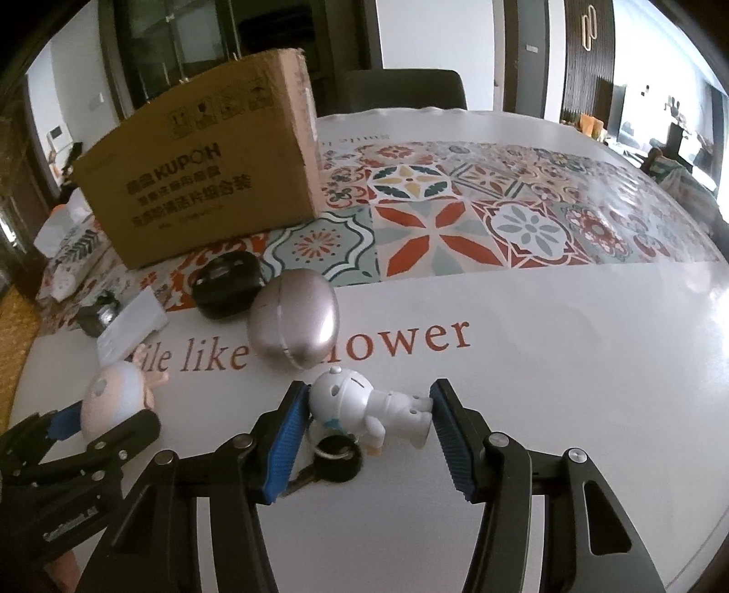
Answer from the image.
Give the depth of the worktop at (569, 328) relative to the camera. 14.4 centimetres
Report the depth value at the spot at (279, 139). 16.5 centimetres
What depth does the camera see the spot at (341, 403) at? 10.0 centimetres
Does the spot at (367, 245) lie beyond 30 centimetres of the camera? no
